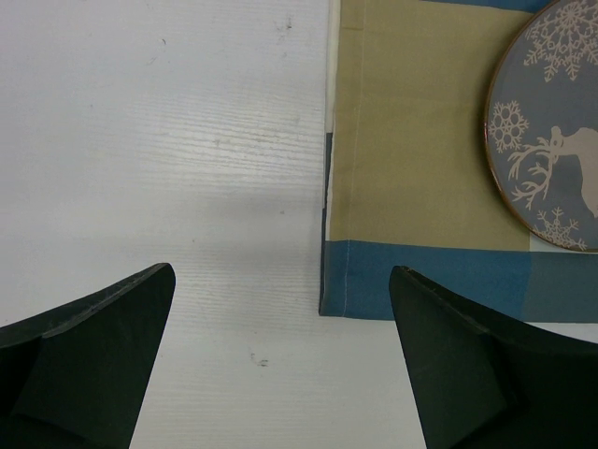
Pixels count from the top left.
Q: what's the forward distance to the plate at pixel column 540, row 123 from the fingertips along the approach axis
(Unit: inches) Tell me briefly.
A: Approximately 7 inches.
Q: Left of the end effector or right of it, where's the plate? Tell me briefly.
A: Right, that's it.
